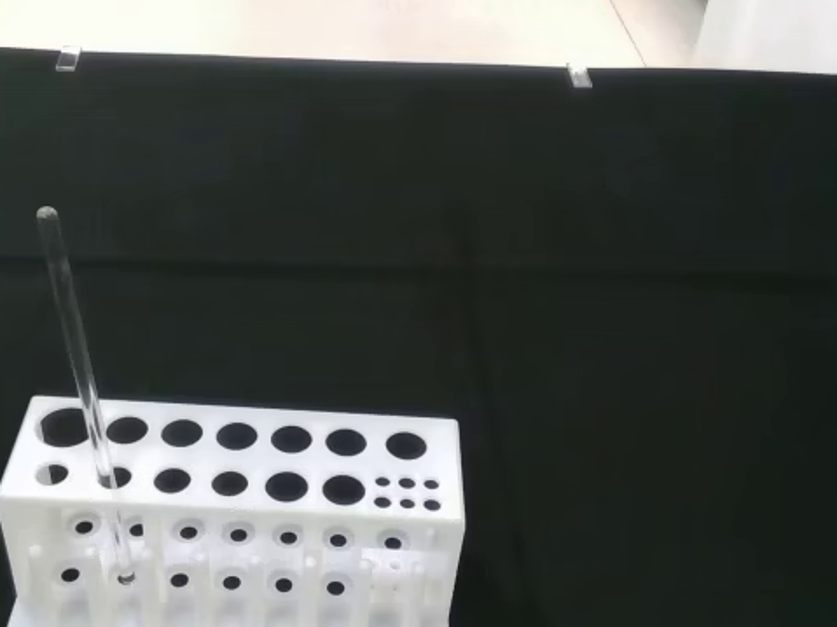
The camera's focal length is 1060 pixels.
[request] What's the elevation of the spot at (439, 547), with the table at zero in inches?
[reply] 2.8 in
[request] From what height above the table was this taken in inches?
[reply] 19.6 in
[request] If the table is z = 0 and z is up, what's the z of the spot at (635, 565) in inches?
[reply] 0.0 in
